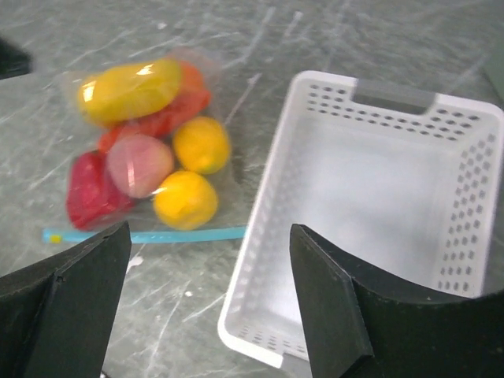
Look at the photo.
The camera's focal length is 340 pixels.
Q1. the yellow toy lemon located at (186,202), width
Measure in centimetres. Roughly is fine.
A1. I'd say 7 cm.

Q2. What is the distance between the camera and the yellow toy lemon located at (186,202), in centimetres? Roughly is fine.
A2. The yellow toy lemon located at (186,202) sits about 38 cm away.

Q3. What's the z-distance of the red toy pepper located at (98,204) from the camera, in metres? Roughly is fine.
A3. Approximately 0.39 m.

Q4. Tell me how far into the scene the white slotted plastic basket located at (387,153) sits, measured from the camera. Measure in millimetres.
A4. Somewhere near 417 mm.

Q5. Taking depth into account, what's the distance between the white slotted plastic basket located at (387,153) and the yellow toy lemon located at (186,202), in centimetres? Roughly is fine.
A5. Around 25 cm, point to point.

